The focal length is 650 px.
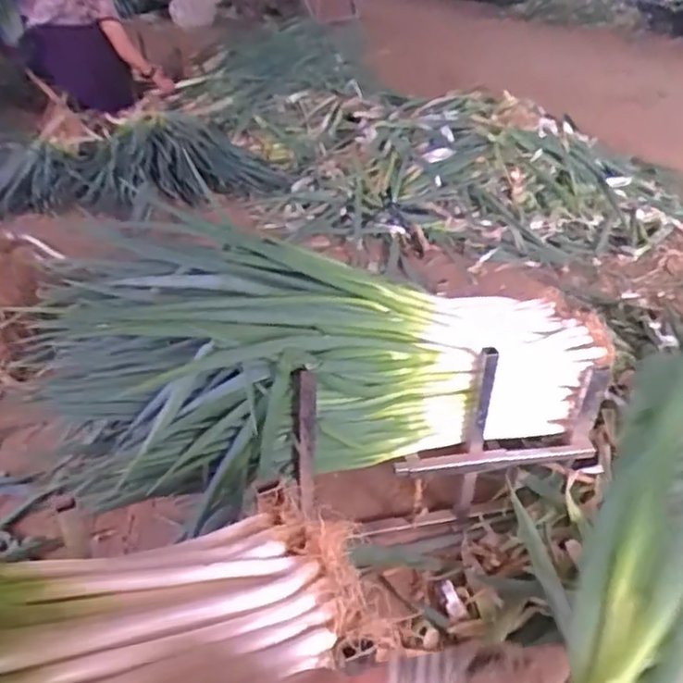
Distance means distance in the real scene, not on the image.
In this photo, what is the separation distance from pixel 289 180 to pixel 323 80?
0.421 m

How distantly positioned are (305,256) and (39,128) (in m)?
1.591

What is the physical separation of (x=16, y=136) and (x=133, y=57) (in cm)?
48.7

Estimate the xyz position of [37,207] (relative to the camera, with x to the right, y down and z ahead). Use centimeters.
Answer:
(-90.5, -39.8, 193.5)

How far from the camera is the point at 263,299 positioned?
3.070ft

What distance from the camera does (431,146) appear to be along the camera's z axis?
2.331 meters

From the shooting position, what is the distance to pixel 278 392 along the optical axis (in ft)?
3.102

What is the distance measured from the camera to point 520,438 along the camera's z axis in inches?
48.31

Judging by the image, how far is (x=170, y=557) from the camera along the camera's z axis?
770 mm

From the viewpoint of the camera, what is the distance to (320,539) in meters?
0.760

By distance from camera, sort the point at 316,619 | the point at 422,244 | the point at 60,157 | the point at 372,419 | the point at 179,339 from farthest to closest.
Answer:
1. the point at 422,244
2. the point at 60,157
3. the point at 372,419
4. the point at 179,339
5. the point at 316,619

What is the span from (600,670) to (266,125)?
7.594 feet

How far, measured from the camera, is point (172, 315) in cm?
87.0

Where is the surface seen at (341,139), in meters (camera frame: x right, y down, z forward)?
(0.002, -0.787, 2.528)

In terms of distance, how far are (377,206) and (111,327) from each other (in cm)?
154.1

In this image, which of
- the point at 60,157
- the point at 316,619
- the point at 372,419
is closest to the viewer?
the point at 316,619

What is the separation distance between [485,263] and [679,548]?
1.838 meters

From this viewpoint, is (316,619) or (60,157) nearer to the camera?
(316,619)

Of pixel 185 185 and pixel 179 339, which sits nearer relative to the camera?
pixel 179 339

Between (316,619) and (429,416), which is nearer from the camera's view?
(316,619)

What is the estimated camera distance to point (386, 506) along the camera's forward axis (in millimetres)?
1303

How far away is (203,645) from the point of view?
66.6 cm

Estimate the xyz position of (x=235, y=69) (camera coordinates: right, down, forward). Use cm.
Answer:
(-42.3, -108.5, 259.4)
